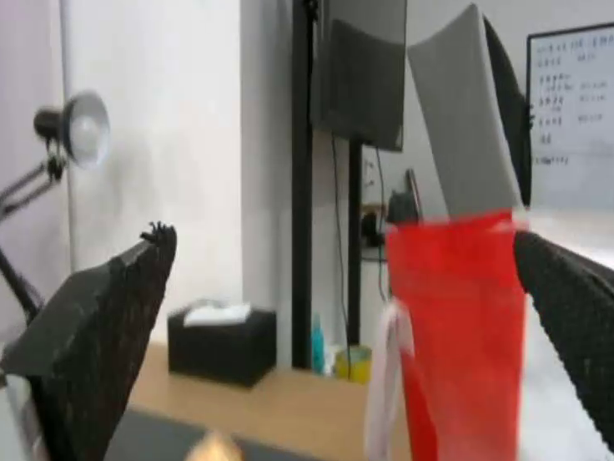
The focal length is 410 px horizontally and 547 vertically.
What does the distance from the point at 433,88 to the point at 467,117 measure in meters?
0.20

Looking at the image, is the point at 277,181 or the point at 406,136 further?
the point at 406,136

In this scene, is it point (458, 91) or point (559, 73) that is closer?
point (458, 91)

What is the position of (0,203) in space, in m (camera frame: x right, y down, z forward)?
(-0.701, -0.046, 0.923)

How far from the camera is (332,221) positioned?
4.429 feet

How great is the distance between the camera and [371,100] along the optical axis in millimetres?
1206

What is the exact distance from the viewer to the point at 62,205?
3.461ft

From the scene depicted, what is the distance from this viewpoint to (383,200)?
284.9cm

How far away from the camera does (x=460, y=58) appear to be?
59.07 inches

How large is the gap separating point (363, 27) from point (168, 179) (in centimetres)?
59.2

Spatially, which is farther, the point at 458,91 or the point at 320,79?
the point at 458,91

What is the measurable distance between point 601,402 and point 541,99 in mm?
2751

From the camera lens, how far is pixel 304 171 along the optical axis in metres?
0.96

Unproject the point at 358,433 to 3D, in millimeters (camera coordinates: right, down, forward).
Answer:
(83, 249, 652)

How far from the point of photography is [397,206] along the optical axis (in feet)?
8.42

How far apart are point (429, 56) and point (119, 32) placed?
1182 mm

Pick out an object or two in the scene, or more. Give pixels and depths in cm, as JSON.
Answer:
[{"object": "bag", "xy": [454, 349], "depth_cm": 23.4}]

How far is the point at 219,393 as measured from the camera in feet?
2.56
